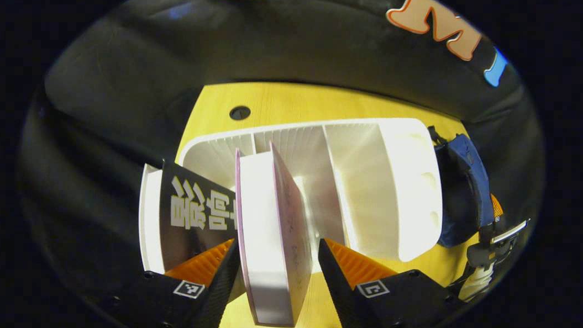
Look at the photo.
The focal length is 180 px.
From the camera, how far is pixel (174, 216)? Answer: 11.2 cm
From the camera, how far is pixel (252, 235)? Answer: 11.7 cm
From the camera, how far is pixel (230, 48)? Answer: 30.0 cm
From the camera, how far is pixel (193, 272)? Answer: 7.7 cm
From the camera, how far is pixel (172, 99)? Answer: 41.0 cm
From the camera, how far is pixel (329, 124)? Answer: 21.7 cm
